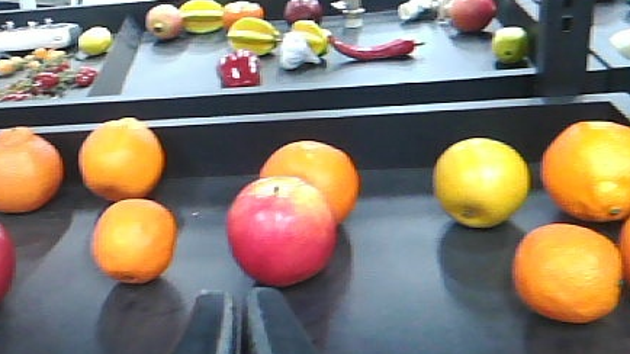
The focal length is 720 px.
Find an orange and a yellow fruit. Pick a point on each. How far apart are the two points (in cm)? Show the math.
Orange: pixel (566, 266), depth ≈ 51.6 cm
Yellow fruit: pixel (479, 173), depth ≈ 65.2 cm
Offset across the image ≈ 6.7 cm
Depth offset = 65.2 - 51.6 = 13.6 cm
Distance = √(offset across the image² + depth offset²) = √(6.7² + 13.6²) = 15.2 cm
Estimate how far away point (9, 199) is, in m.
0.809
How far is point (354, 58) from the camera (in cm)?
124.9
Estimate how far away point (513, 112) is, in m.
0.791
